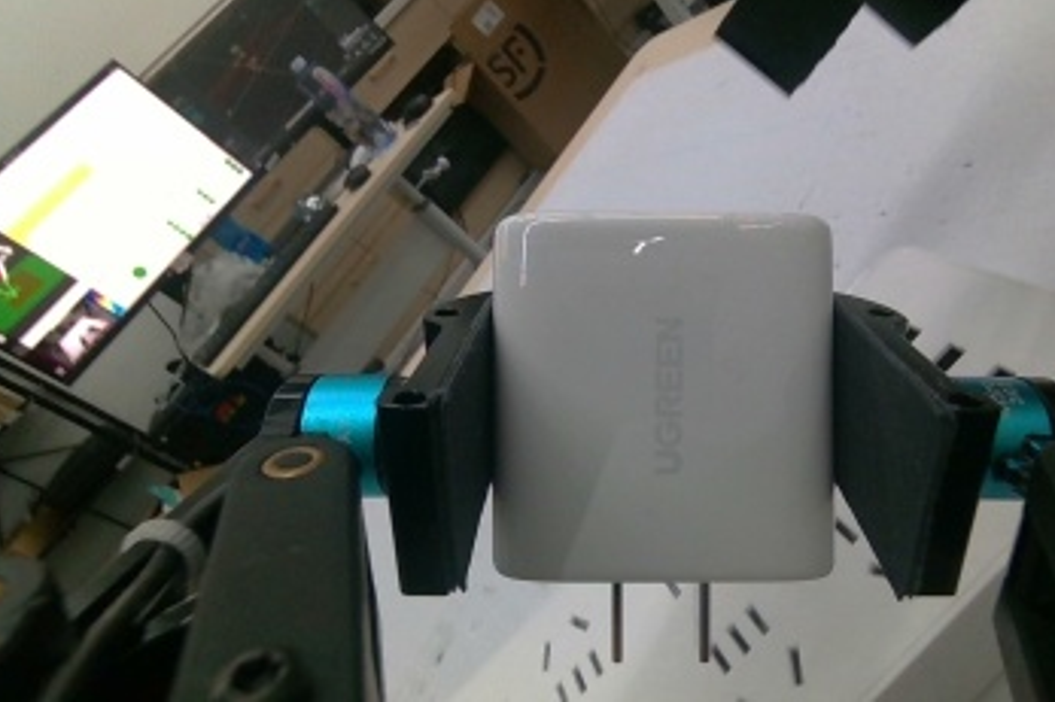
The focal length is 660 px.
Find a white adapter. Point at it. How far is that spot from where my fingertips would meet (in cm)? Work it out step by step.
Where the fingertips would meet: at (656, 381), depth ≈ 11.4 cm
White adapter: at (664, 311), depth ≈ 9.2 cm
Ahead = object depth - fingertip depth = 9.2 - 11.4 = -2.2 cm
Right of the fingertips ≈ -0.1 cm
Down from the fingertips ≈ -1.1 cm
Straight-line distance = √(ahead² + right² + down²) = √((-2.2)² + (-0.1)² + (-1.1)²) = 2.5 cm
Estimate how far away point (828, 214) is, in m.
0.28
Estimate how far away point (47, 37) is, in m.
2.16
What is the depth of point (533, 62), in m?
2.52
